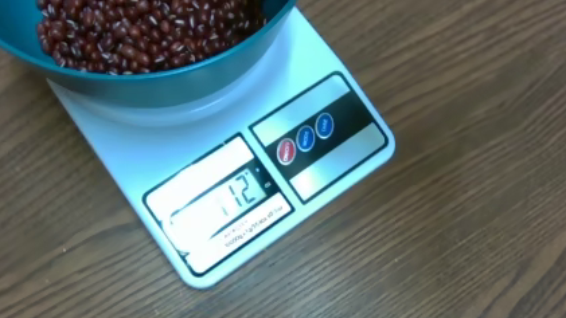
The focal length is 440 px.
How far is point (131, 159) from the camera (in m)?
0.24
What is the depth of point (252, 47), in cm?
18.3
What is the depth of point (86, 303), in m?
0.24
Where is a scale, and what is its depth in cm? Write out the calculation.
Location: (231, 163)
Edge pixels: (123, 190), (329, 50)
Apparent span = √((329 - 123)² + (190 - 50)²) = 249 px
True span ≈ 15.0 cm
Depth = focal length · true span / apparent span = 440 · 15.0 / 249 = 26.5 cm
